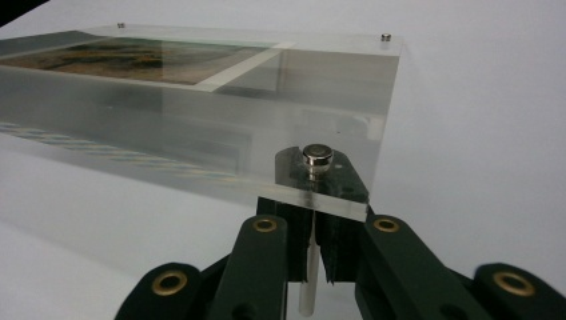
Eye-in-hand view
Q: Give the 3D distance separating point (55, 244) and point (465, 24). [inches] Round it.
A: Roughly 14 inches.
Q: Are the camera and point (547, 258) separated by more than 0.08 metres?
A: Yes.
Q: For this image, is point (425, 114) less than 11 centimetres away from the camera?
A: No.
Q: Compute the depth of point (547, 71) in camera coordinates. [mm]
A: About 207 millimetres.
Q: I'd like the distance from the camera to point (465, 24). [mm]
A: Close to 261 millimetres.
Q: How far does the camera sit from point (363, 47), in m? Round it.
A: About 0.26 metres.
